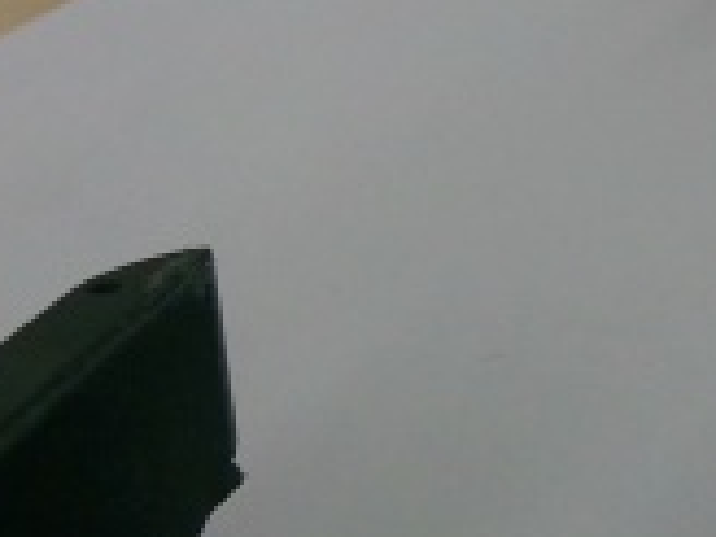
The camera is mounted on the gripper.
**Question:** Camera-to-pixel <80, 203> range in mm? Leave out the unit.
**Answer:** 312

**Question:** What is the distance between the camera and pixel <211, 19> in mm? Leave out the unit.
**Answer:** 378

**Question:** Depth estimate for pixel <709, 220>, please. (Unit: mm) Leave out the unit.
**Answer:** 241

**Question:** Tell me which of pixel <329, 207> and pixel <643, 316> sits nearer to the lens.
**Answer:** pixel <643, 316>

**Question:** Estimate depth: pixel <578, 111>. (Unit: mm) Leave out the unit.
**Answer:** 287

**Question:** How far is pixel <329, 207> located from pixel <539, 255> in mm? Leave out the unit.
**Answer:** 66

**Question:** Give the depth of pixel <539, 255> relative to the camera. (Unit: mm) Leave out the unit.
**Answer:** 248

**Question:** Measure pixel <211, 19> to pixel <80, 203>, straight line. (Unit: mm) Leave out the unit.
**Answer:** 104

